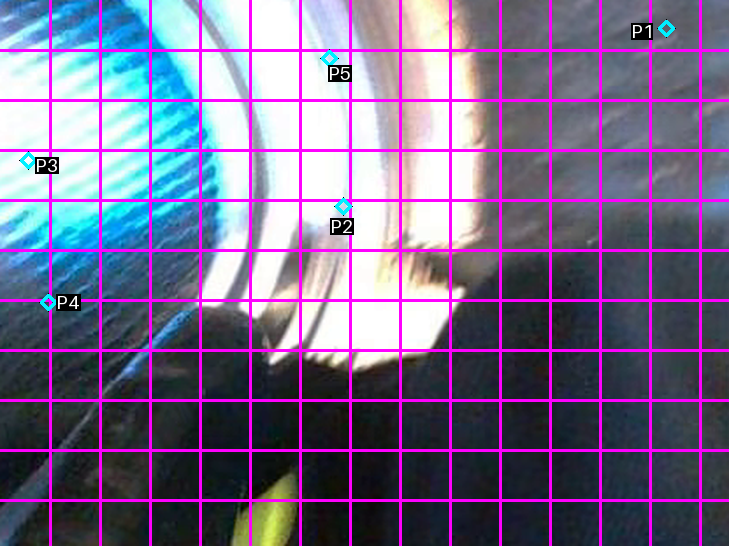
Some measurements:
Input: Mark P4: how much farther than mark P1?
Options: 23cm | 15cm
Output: 15cm
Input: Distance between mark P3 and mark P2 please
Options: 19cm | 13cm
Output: 19cm
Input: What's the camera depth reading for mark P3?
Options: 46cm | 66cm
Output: 46cm
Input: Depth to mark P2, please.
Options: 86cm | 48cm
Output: 48cm
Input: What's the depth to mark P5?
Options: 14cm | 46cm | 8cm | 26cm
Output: 46cm
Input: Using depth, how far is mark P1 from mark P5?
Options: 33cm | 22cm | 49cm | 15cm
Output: 22cm
